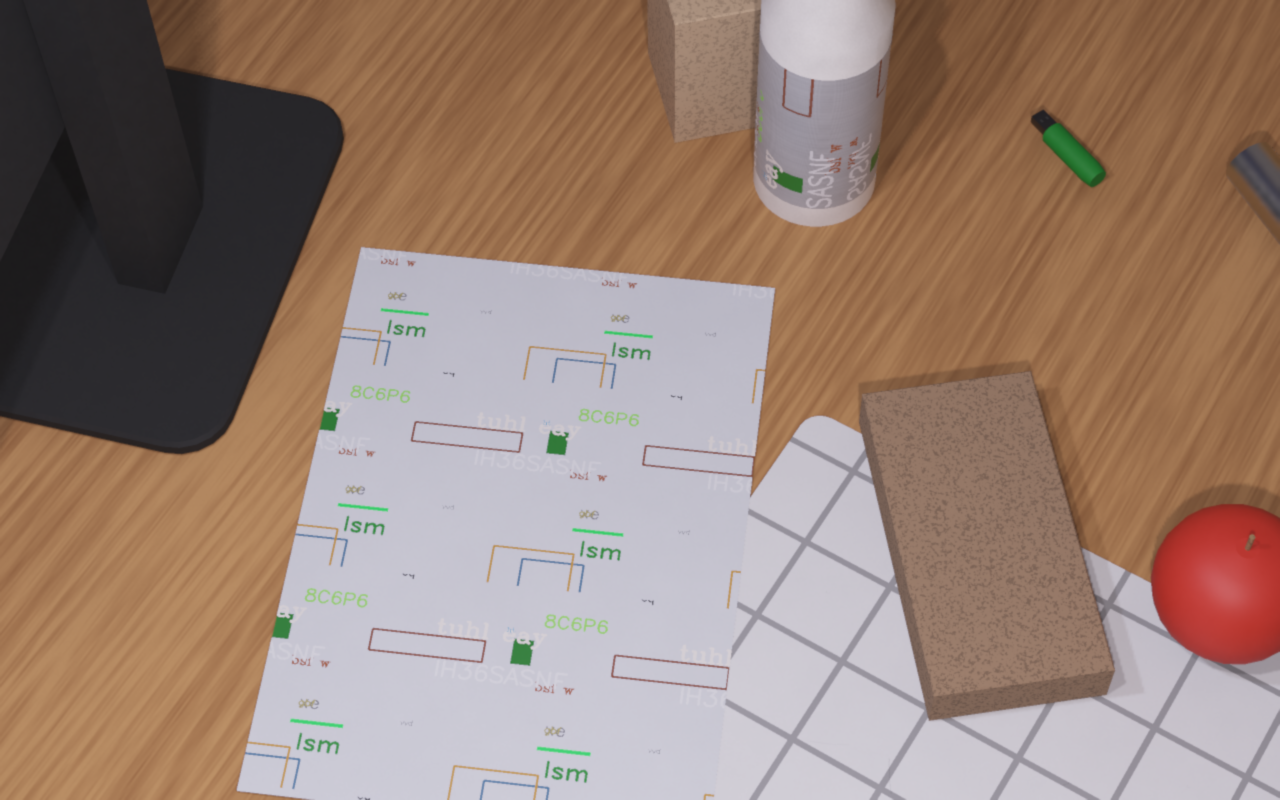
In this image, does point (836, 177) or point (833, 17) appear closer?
point (833, 17)

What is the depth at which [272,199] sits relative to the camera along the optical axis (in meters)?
1.256

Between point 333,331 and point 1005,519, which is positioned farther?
point 333,331

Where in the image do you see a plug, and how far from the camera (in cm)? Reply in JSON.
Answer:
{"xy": [1068, 149], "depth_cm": 126.5}

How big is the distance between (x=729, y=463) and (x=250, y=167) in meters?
0.298

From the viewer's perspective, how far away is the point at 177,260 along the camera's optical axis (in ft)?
4.046

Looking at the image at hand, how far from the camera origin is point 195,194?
123.9cm

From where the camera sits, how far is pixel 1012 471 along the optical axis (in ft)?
3.754

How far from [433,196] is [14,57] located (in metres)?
0.269

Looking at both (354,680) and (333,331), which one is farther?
(333,331)

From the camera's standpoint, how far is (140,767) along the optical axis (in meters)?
1.102

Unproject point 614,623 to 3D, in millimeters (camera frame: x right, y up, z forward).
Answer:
(-12, -103, 1135)

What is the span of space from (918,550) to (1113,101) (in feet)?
1.014

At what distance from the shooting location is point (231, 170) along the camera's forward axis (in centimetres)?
126.6

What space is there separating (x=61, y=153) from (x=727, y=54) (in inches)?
13.67

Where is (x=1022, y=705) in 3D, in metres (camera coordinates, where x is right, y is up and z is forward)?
(0.172, -0.137, 1.108)

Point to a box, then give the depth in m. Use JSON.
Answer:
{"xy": [983, 547], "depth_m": 1.123}

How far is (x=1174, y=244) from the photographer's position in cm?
124.7

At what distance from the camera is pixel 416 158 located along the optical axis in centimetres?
128.1
